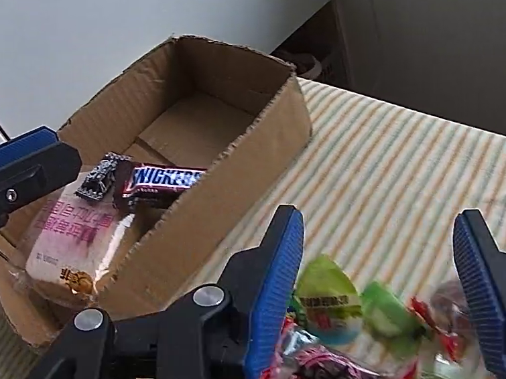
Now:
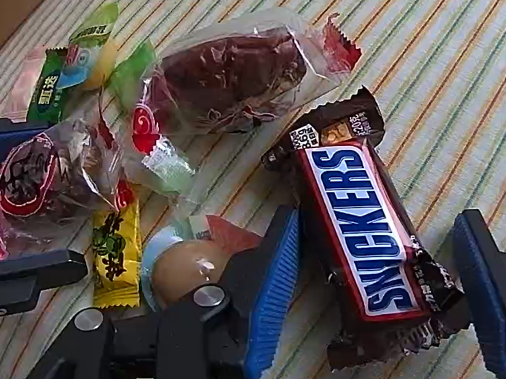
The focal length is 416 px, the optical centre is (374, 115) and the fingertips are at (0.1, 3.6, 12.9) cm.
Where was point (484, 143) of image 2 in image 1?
out of view
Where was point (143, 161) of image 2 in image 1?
[427, 371]
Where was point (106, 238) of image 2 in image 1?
out of view
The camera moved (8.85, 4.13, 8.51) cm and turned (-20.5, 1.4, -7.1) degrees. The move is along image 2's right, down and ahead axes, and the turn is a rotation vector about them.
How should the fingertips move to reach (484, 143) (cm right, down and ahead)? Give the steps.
Same point in image 1: out of view, so can't triangulate
Depth ≈ 13.5 cm
Right of the camera = (x - centre x) × depth / focal length = (484 - 374) × 13.5 / 416 = 3.6 cm
Down from the camera = (y - centre y) × depth / focal length = (143 - 115) × 13.5 / 416 = 0.9 cm
Offset = (right, down, depth) - fingertips = (3.6, 0.9, 13.5) - (0.1, 3.6, 12.9) = (3.5, -2.7, 0.6) cm
Is that point where the fingertips would close? no
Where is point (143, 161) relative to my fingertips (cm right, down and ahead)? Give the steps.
Same point in image 1: (427, 371)
Lens distortion: too large to triangulate
Depth ≈ 11.6 cm
Right of the camera ≈ -7.3 cm
Down from the camera ≈ 1.4 cm
Offset = (right, down, depth) - fingertips = (-7.3, 1.4, 11.6) - (0.1, 3.6, 12.9) = (-7.4, -2.2, -1.3) cm
Is that point where the fingertips would close? no
